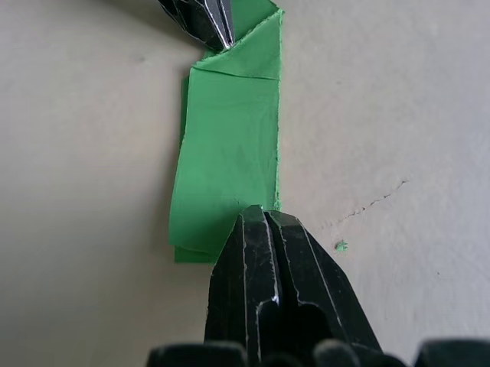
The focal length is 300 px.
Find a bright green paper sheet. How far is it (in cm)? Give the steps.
Position in the image: (228, 158)
Edge pixels: (184, 130), (278, 132)
Size in the image = sqrt((278 - 184)^2 + (132 - 130)^2) = 94 px
Real size ≈ 3.5 cm
Distance = focal length * real size / size in the image = 300 * 3.5 / 94 = 11.2 cm
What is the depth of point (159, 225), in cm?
9.9
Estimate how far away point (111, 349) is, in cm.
8.4
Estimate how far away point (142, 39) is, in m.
0.12
